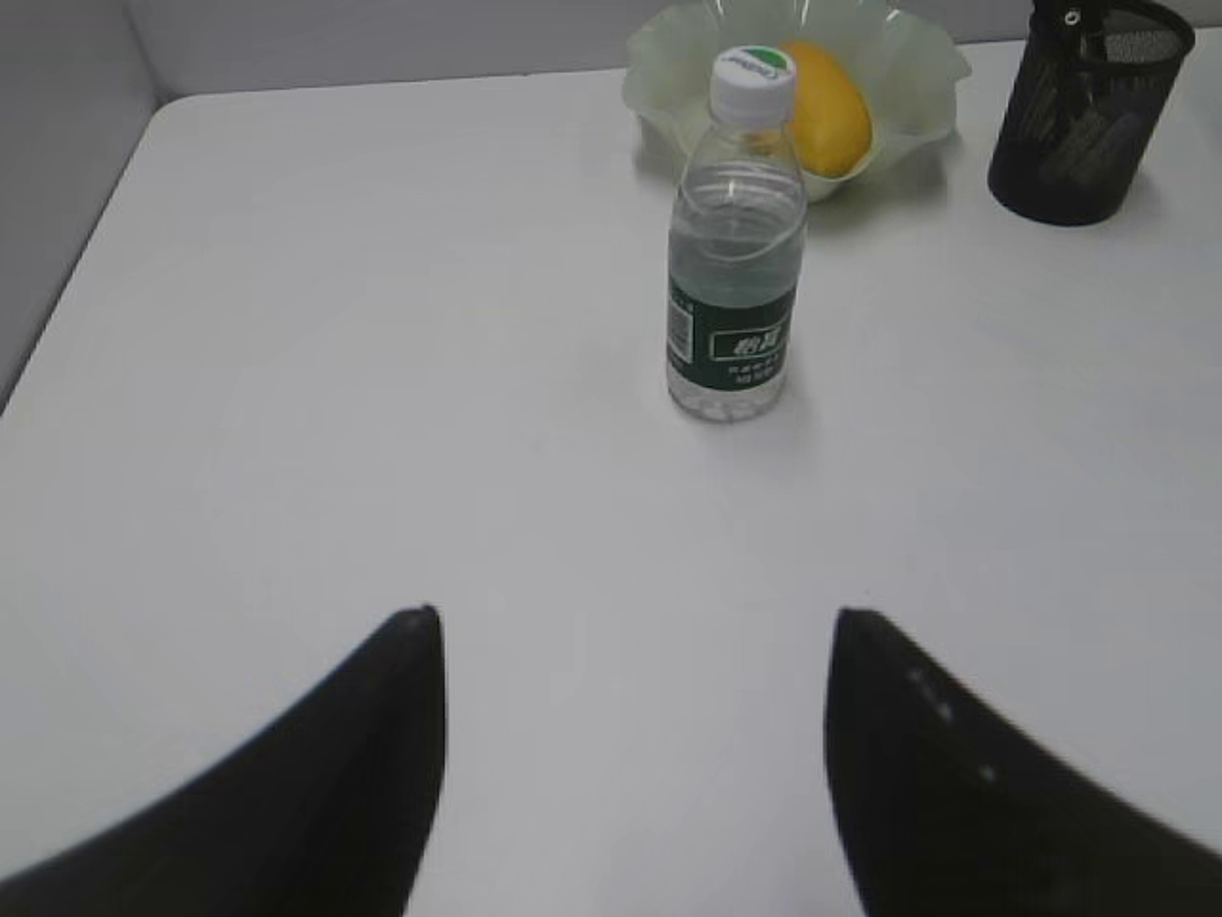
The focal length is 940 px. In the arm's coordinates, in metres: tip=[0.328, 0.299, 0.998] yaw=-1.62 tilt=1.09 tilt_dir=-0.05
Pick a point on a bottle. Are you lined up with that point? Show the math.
Bottle: pixel (739, 201)
Going straight down, the gripper lands: below the picture
Error right in the picture ≈ 0.046 m
Error up in the picture ≈ 0.262 m
Picture right, in the arm's axes = (cos(yaw), sin(yaw)) = (cos(-1.62), sin(-1.62)) = (-0.049, -0.999)
Picture up, in the arm's axes = (-sin(yaw), cos(yaw)) = (0.999, -0.049)
Move = error right × picture right + error up × picture up = 0.046 × (-0.049, -0.999) + 0.262 × (0.999, -0.049) = (0.259, -0.059) m
Target = tip + move = (0.328, 0.299) + (0.259, -0.059) = (0.587, 0.240) m
Length of the move = √(0.259² + (-0.059)²) = 0.266 m
Lined up (within 0.02 m)? 0.266 ≥ 0.02, so no
